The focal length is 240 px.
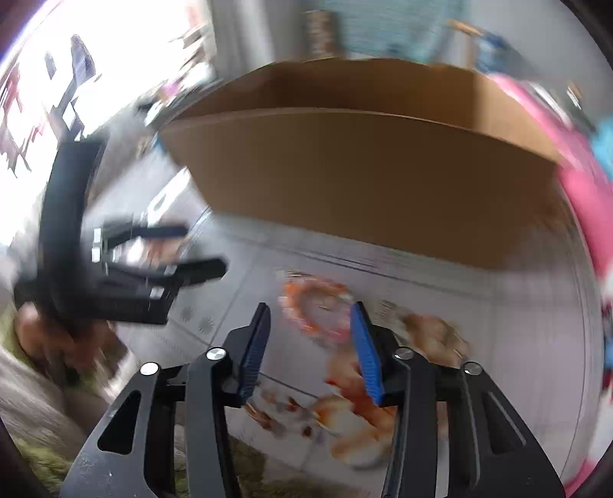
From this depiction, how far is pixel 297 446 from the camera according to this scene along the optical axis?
11.8cm

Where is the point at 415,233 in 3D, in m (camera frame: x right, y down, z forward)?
(0.080, -0.014, 0.173)

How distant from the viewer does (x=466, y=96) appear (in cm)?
22.0

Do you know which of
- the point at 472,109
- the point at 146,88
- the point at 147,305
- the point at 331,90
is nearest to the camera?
the point at 147,305

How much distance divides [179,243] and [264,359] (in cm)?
17.1

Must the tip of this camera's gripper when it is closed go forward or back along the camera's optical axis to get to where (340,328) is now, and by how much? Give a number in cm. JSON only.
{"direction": "forward", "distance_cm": 3.7}

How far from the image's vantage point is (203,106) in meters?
0.204

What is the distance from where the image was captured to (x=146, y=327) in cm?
18.6

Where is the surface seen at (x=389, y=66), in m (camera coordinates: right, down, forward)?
(0.106, -0.258, 0.238)

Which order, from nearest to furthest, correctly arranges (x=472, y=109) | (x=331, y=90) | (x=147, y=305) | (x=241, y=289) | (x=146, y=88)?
1. (x=147, y=305)
2. (x=241, y=289)
3. (x=472, y=109)
4. (x=331, y=90)
5. (x=146, y=88)

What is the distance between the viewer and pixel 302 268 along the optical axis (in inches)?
7.91

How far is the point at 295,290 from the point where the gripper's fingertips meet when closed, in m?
0.058

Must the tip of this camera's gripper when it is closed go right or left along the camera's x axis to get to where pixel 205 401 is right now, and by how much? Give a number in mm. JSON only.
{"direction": "left", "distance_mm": 32}

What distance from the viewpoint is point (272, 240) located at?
8.83 inches

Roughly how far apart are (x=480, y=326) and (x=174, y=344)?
10.17 inches

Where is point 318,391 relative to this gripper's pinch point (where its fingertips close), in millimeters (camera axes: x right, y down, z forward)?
(3, 59, 12)

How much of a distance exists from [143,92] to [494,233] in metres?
2.808

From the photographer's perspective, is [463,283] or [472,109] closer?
[463,283]

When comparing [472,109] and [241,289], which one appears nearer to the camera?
[241,289]

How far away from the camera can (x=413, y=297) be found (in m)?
0.169

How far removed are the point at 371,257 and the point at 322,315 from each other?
0.065 meters

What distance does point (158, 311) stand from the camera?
112mm

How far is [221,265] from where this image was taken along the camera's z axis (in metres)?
0.150

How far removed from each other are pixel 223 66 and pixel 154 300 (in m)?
1.935

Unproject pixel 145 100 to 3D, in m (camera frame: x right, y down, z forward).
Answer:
(-1.717, -1.557, 1.565)

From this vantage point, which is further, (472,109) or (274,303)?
(472,109)

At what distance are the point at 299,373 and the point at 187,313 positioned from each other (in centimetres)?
11.8
